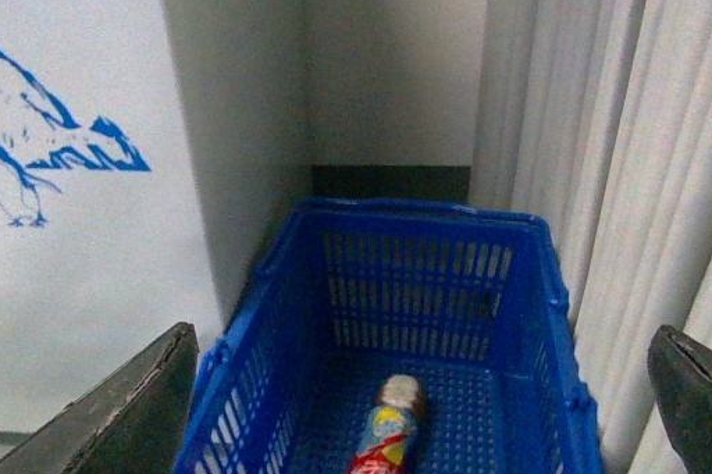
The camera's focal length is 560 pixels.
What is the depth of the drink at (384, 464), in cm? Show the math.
Real size ~ 6.0 cm
Opposite edges: (353, 455), (404, 470)
Apparent size = sqrt((404 - 353)**2 + (470 - 455)**2) = 53 px
Distance = focal length * real size / apparent size = 560 * 6.0 / 53 = 63.4 cm
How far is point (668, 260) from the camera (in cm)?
35.6
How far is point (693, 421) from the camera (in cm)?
8.7
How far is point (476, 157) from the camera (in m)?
0.916
